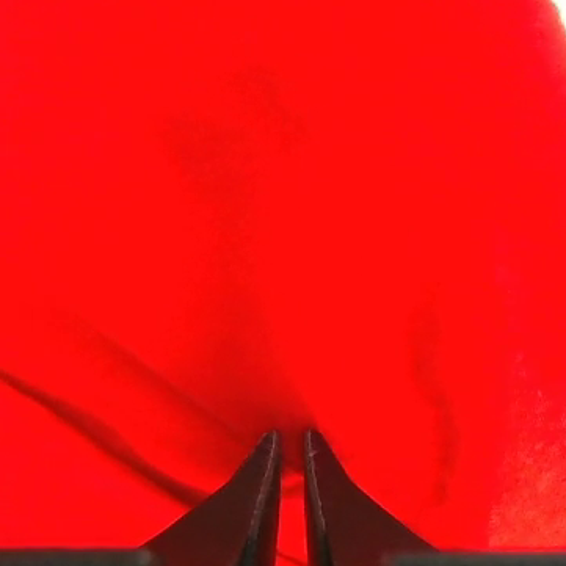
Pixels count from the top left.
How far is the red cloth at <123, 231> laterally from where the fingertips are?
Maybe 3.7 centimeters to the left.

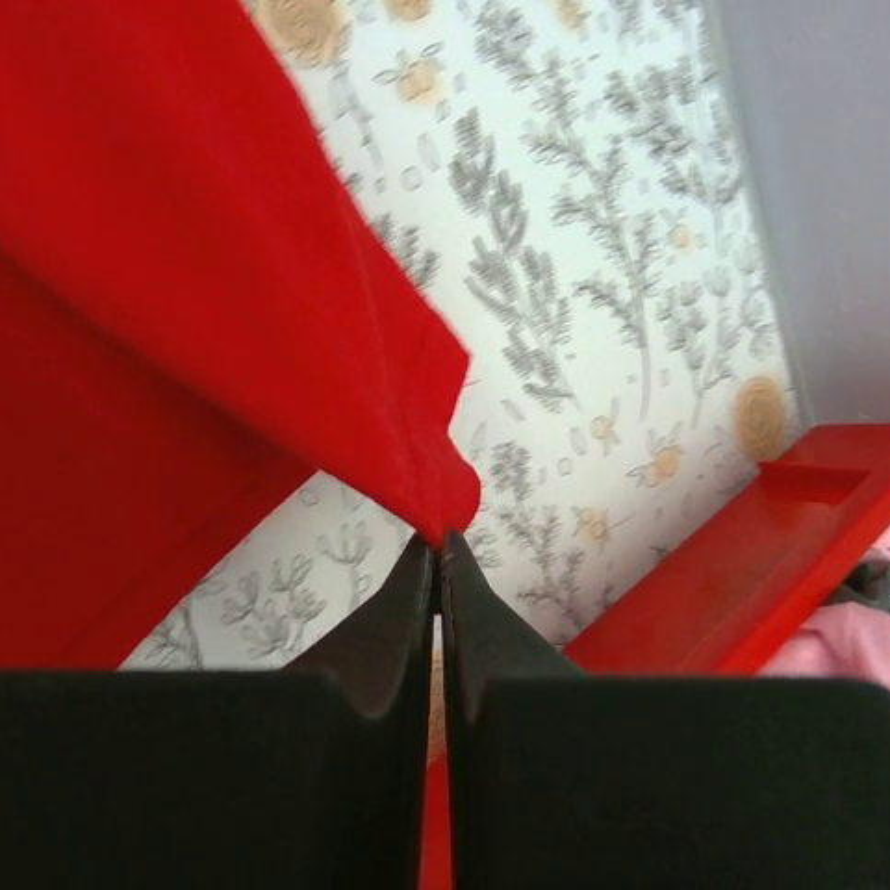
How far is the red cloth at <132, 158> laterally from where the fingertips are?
Maybe 6.9 centimeters to the left.

